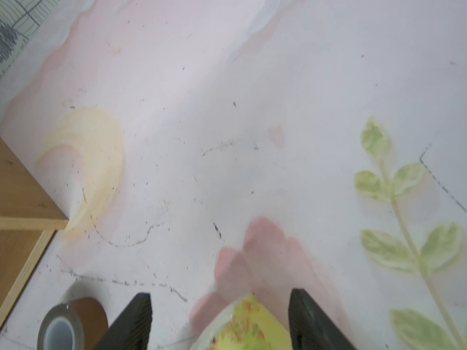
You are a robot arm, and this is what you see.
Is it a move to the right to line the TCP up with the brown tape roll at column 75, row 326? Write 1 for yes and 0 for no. 0
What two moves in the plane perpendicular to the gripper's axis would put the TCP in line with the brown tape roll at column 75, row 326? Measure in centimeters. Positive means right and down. -12.0, 10.9
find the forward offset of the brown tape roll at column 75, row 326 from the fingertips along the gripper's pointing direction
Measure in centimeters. 5.7
